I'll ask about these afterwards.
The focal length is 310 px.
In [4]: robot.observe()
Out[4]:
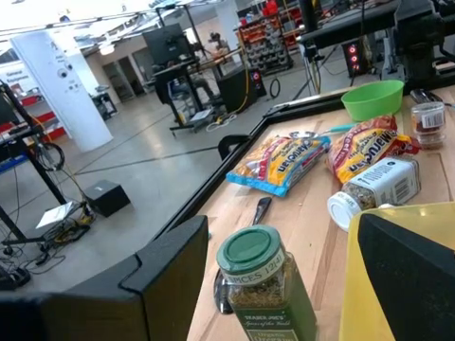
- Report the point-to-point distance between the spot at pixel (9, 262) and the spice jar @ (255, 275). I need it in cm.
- 323.1 cm.
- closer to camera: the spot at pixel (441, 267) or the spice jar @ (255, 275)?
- The spot at pixel (441, 267).
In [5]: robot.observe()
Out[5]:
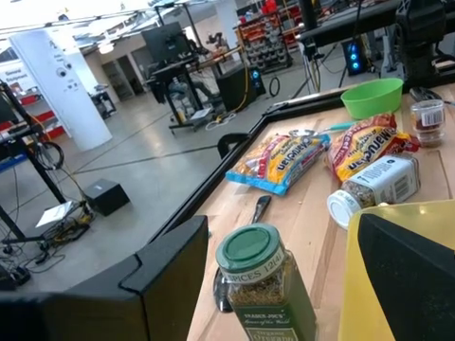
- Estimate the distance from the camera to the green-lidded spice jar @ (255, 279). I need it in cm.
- 19.7 cm.
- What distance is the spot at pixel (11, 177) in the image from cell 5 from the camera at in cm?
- 505.0 cm.
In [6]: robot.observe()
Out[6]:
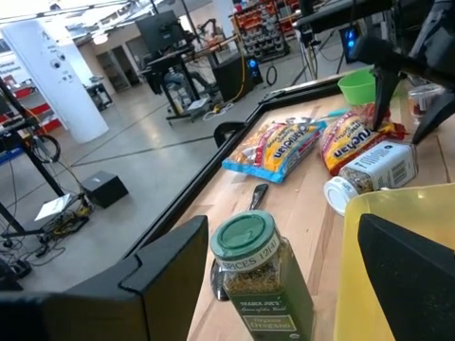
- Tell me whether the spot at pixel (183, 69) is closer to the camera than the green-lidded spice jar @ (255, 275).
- No.
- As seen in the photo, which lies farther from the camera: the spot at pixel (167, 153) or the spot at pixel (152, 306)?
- The spot at pixel (167, 153).
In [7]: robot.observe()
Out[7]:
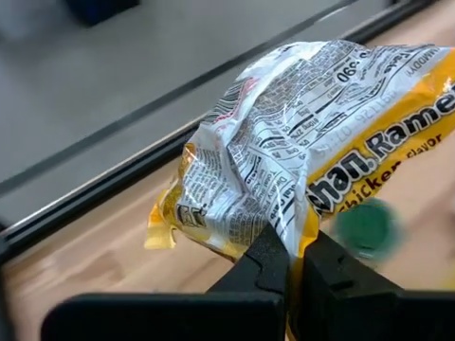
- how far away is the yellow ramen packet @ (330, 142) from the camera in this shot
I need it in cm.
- 8.9 cm.
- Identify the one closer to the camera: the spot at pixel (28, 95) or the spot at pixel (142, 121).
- The spot at pixel (142, 121).
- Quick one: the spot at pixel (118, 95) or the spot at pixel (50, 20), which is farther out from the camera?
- The spot at pixel (50, 20).
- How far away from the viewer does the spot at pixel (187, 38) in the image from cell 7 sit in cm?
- 216.3 cm.
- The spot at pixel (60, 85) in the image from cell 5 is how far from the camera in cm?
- 506.5 cm.
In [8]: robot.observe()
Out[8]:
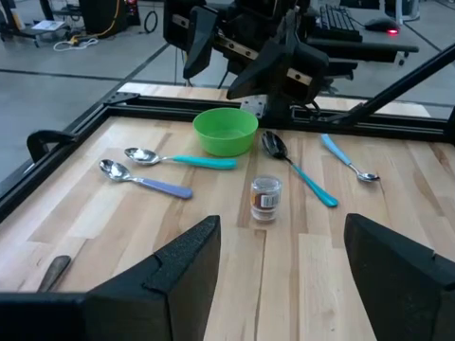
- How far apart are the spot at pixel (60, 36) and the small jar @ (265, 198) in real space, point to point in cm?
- 495.7 cm.
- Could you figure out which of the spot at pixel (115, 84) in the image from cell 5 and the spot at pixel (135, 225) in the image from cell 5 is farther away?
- The spot at pixel (115, 84) in the image from cell 5.
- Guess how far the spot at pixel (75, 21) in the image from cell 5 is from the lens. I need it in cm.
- 525.8 cm.
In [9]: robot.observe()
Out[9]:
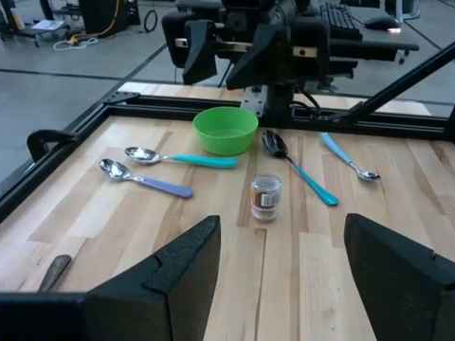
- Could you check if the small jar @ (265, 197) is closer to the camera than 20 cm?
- No.
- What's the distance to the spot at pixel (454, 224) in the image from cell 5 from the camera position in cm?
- 22.1 cm.
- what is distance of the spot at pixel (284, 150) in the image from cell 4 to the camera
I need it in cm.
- 47.9 cm.
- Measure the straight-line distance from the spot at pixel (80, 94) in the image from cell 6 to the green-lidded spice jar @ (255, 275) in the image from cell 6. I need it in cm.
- 571.0 cm.
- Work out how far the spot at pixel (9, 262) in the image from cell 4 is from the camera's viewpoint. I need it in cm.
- 274.7 cm.
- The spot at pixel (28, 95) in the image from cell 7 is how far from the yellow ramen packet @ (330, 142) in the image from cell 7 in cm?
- 242.2 cm.
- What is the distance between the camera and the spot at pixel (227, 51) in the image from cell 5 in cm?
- 481.3 cm.
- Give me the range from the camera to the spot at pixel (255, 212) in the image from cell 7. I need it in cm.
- 9.5 cm.
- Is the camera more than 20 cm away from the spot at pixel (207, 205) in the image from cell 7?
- No.
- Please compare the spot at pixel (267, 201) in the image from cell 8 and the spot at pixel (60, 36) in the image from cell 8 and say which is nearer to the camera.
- The spot at pixel (267, 201) in the image from cell 8.
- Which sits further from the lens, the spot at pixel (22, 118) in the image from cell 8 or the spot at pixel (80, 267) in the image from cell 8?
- The spot at pixel (22, 118) in the image from cell 8.
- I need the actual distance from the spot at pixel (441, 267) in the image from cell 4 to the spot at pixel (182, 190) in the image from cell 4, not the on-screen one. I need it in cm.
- 303.5 cm.
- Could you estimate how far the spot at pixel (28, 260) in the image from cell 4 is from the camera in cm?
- 287.2 cm.
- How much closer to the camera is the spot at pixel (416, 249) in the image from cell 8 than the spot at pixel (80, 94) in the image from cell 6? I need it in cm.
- 514.6 cm.
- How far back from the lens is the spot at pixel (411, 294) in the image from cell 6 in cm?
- 7.2 cm.
